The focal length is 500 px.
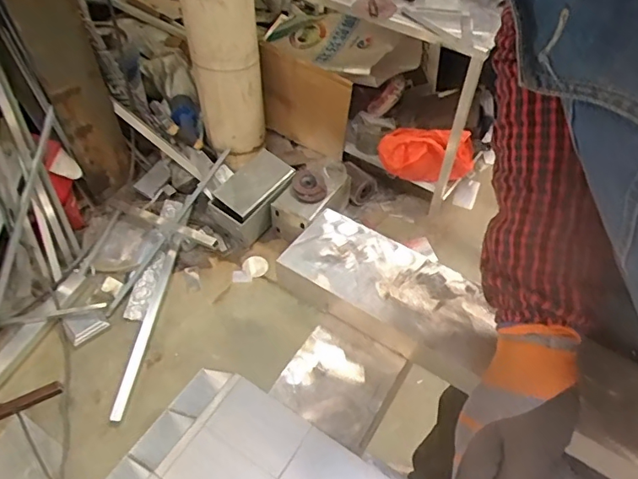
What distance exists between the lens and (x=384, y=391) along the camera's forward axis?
1.595ft

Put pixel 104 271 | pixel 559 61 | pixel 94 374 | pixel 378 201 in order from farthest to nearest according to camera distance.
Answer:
pixel 378 201 > pixel 104 271 > pixel 94 374 > pixel 559 61

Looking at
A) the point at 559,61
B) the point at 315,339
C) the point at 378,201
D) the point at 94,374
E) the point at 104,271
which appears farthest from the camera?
the point at 378,201

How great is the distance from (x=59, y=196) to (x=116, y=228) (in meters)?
0.174

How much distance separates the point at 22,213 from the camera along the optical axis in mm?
1306

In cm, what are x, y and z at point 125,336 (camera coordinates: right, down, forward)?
(-52.7, 26.3, 135.1)

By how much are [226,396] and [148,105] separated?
1.426 metres

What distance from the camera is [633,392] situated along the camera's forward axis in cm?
44.0

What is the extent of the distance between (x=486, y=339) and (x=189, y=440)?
11.20 inches

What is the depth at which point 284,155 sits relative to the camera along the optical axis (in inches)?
70.27

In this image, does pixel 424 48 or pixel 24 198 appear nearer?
pixel 24 198

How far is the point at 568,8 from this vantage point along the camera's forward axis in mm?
217

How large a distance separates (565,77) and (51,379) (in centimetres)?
136.5

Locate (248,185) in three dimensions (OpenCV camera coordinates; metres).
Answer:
(-0.209, -0.159, 1.476)

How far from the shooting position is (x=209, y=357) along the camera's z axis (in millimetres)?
1307

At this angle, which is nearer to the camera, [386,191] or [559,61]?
[559,61]

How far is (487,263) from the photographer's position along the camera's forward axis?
41.9 cm

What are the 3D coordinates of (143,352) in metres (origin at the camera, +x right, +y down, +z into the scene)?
(-0.466, 0.300, 1.321)

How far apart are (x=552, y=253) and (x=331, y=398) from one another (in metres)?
0.242

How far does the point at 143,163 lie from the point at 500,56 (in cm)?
145.4

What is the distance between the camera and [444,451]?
954 mm

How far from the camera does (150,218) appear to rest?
1.535 meters

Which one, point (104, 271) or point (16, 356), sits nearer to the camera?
point (16, 356)
